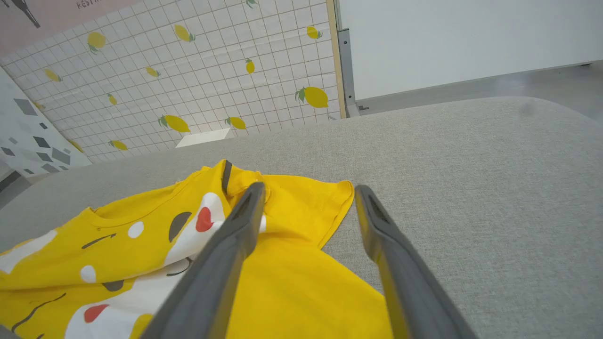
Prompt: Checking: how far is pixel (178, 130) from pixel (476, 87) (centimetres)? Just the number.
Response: 132.2

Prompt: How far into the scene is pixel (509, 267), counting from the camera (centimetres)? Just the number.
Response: 16.0

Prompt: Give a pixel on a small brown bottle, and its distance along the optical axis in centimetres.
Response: small brown bottle not visible

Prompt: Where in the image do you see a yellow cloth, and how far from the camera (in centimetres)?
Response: (292, 203), 24.2cm

